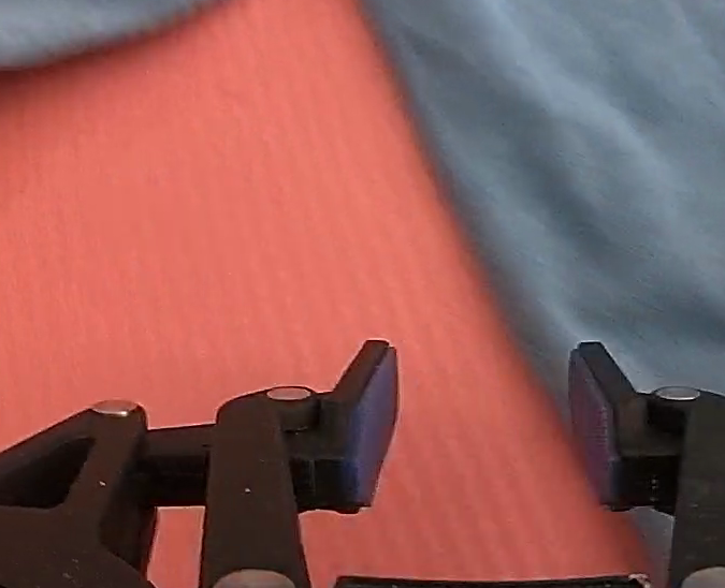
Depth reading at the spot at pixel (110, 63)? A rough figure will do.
9 inches
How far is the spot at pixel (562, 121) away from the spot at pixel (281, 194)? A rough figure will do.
3 inches
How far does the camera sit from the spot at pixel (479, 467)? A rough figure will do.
7 inches
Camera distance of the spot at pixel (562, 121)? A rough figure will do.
8 inches
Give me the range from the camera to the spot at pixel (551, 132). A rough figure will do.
8 inches
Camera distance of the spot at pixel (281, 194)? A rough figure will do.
8 inches
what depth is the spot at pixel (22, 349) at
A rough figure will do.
8 inches
